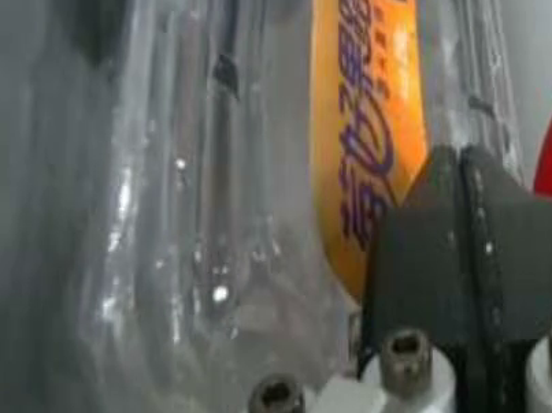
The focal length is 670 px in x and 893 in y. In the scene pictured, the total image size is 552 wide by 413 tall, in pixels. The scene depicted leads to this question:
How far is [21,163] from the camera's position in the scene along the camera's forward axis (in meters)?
0.104

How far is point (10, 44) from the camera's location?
106 mm

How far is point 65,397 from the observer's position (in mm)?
103

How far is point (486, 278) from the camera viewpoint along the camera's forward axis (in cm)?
10.9

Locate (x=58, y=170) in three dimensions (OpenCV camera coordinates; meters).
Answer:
(-0.032, -0.004, 0.109)

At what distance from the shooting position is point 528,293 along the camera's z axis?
0.104m

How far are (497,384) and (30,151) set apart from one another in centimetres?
7.5

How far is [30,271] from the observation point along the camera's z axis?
0.102m

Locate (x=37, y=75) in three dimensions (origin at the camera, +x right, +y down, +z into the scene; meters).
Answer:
(-0.036, -0.015, 0.109)

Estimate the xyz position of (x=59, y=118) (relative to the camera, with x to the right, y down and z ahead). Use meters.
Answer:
(-0.033, -0.011, 0.111)

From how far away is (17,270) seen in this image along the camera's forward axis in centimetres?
10.0

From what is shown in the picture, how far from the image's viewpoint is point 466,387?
0.324ft

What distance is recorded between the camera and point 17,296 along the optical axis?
0.099 m
